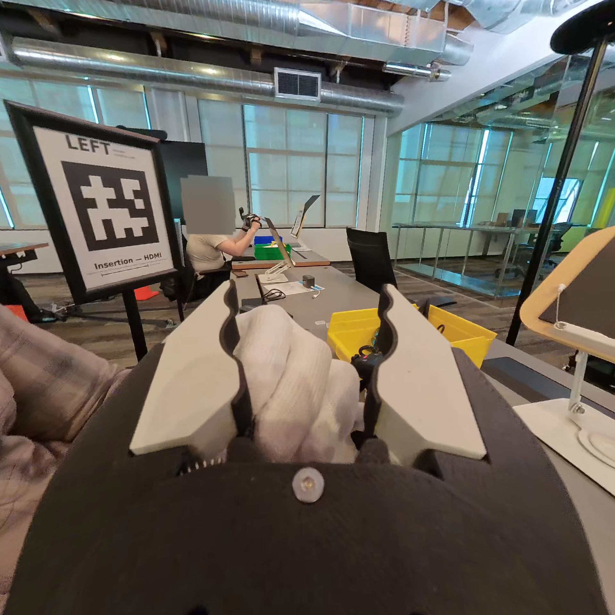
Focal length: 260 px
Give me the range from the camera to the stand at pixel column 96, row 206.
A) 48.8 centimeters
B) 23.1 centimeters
A
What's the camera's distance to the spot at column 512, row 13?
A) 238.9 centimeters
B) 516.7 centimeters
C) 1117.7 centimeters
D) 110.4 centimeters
A
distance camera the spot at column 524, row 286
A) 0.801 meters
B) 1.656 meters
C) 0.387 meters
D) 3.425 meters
B
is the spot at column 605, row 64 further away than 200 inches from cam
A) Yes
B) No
B
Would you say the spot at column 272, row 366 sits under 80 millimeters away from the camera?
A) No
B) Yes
A
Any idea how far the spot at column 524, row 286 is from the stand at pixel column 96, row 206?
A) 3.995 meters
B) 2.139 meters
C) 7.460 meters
B
